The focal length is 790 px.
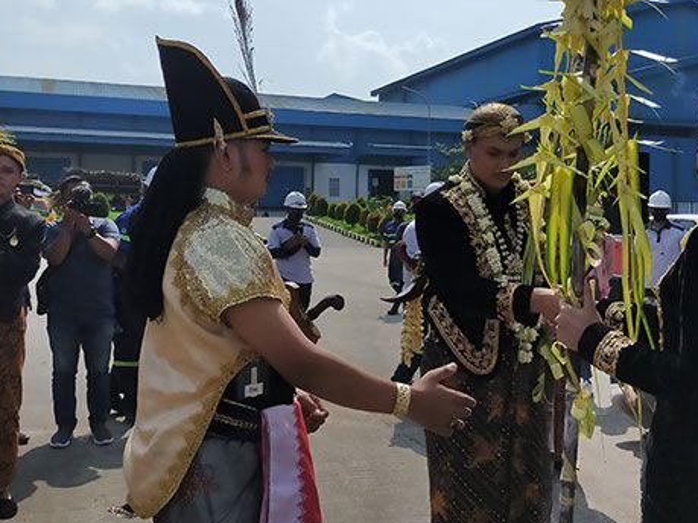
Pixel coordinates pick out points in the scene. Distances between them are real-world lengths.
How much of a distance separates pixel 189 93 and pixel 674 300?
1338mm

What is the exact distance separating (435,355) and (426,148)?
45719 mm

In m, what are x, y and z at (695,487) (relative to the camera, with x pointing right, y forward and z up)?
(0.82, 1.86, -0.54)

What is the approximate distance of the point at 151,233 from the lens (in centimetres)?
199

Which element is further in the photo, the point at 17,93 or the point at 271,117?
the point at 17,93

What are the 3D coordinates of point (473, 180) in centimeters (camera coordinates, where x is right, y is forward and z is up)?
(45, 288, 30)

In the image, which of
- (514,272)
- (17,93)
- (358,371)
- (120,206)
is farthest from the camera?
(17,93)

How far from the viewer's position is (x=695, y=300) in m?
1.75

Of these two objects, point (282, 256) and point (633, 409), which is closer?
point (633, 409)

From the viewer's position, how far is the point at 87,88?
48262 mm

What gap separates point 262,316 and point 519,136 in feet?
4.40

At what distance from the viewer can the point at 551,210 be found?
218 centimetres

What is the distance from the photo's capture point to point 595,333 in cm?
199

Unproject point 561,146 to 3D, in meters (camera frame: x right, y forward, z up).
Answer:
(0.58, 2.15, 0.31)

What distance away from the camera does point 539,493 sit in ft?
9.02

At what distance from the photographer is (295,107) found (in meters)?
49.2

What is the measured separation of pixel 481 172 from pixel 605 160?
2.69 feet

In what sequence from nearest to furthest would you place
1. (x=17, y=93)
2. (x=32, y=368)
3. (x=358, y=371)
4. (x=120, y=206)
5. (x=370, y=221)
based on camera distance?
1. (x=358, y=371)
2. (x=32, y=368)
3. (x=370, y=221)
4. (x=120, y=206)
5. (x=17, y=93)

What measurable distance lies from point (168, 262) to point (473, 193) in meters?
1.27

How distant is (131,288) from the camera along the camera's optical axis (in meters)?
2.03

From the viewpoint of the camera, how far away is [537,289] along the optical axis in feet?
8.02

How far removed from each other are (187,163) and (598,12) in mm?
1139

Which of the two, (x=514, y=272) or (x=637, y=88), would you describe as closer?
(x=637, y=88)
